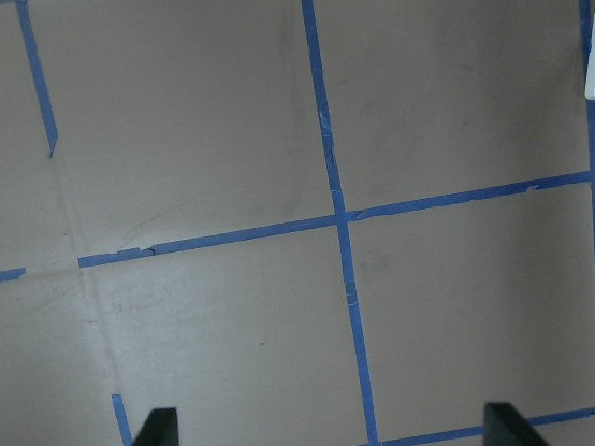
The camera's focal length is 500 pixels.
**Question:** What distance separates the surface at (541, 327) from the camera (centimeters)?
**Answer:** 49.0 centimeters.

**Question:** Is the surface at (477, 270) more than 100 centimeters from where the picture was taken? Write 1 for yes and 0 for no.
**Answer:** 0

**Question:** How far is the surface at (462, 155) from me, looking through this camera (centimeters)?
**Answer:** 46.0 centimeters.

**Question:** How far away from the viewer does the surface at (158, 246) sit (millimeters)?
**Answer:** 468 millimeters.

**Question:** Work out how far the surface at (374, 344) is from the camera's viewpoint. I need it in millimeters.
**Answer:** 489 millimeters.

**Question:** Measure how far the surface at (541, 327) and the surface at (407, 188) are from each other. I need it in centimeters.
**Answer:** 19.4 centimeters.

